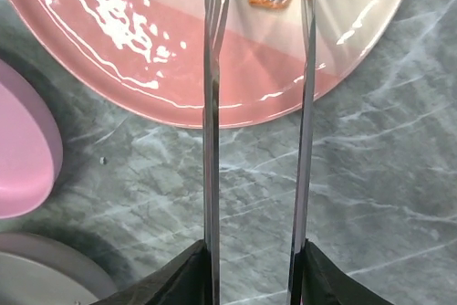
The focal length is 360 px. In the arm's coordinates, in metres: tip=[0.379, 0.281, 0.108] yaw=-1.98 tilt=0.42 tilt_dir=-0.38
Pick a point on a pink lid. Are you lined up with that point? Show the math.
Pink lid: pixel (15, 151)
Going straight down, the gripper lands at: (261, 169)
Error right in the image ≈ -0.153 m
Error up in the image ≈ 0.014 m
Image right, in the arm's axes = (cos(yaw), sin(yaw)) = (cos(-1.98), sin(-1.98)) = (-0.398, -0.917)
Image up, in the arm's axes = (-sin(yaw), cos(yaw)) = (0.917, -0.398)
Move = error right · image right + error up · image up = -0.153 · (-0.398, -0.917) + 0.014 · (0.917, -0.398) = (0.074, 0.135) m
Target = tip + move = (0.379, 0.281) + (0.074, 0.135) = (0.453, 0.416) m
Distance to move = √(0.074² + 0.135²) = 0.154 m
Lined up (within 0.02 m)? 0.154 ≥ 0.02, so no
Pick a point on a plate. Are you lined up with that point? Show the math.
Plate: pixel (129, 40)
Going straight down, the gripper lands at: (261, 169)
Error right in the image ≈ -0.070 m
Error up in the image ≈ 0.076 m
Image right, in the arm's axes = (cos(yaw), sin(yaw)) = (cos(-1.98), sin(-1.98)) = (-0.398, -0.917)
Image up, in the arm's axes = (-sin(yaw), cos(yaw)) = (0.917, -0.398)
Move = error right · image right + error up · image up = -0.070 · (-0.398, -0.917) + 0.076 · (0.917, -0.398) = (0.098, 0.034) m
Target = tip + move = (0.379, 0.281) + (0.098, 0.034) = (0.477, 0.315) m
Distance to move = √(0.098² + 0.034²) = 0.104 m
Lined up (within 0.02 m)? 0.104 ≥ 0.02, so no
